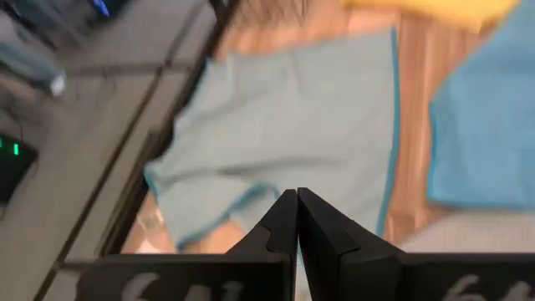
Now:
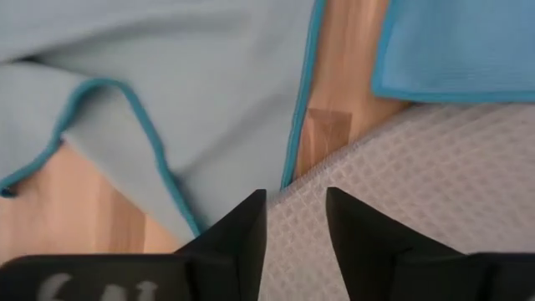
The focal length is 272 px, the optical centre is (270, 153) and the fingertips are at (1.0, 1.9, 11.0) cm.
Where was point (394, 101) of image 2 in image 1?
[440, 208]
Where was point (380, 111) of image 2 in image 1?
[433, 213]
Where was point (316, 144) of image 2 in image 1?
[394, 230]
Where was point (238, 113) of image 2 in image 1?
[344, 208]
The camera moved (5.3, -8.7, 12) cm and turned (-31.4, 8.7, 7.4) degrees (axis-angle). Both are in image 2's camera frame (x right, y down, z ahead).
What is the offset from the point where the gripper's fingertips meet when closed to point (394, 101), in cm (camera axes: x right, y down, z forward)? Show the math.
Match in image 1: (440, 208)
Lens distortion: small
Corrected for the turn = (440, 208) rotated by (31.4, -8.7, -7.4) degrees = (391, 36)
Parallax in y = 36 − 101 = -65 px
Pixels from centre = 36 − 153 = -117 px
Depth = (focal length × move down − pixels from centre × move ahead) ÷ parallax = (272 × (-8.7) − (-117) × 12) ÷ (-65) = (-2366.4 − (-1404)) ÷ (-65) = -962.4 ÷ (-65) = 14.8 cm
Right of the camera = (x − centre x) × depth ÷ focal length = (394 − 270) × 14.8 ÷ 272 = 6.7 cm
Down from the camera = (y − centre y) × depth ÷ focal length = (101 − 153) × 14.8 ÷ 272 = -2.8 cm
Offset = (right, down, depth) − fingertips = (6.7, -2.8, 14.8) − (1.0, 1.9, 11.0) = (5.7, -4.7, 3.8) cm
Would the fingertips close on that exact spot? no
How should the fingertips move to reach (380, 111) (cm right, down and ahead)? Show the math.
Match in image 1: (433, 213)
Lens distortion: small
Corrected for the turn = (433, 213) rotated by (31.4, -8.7, -7.4) degrees = (384, 42)
Parallax in y = 42 − 111 = -69 px
Pixels from centre = 42 − 153 = -111 px
Depth = (focal length × move down − pixels from centre × move ahead) ÷ parallax = (272 × (-8.7) − (-111) × 12) ÷ (-69) = (-2366.4 − (-1332)) ÷ (-69) = -1034.4 ÷ (-69) = 15.0 cm
Right of the camera = (x − centre x) × depth ÷ focal length = (380 − 270) × 15.0 ÷ 272 = 6.1 cm
Down from the camera = (y − centre y) × depth ÷ focal length = (111 − 153) × 15.0 ÷ 272 = -2.3 cm
Offset = (right, down, depth) − fingertips = (6.1, -2.3, 15.0) − (1.0, 1.9, 11.0) = (5.1, -4.2, 4.0) cm
Would the fingertips close on that exact spot? no
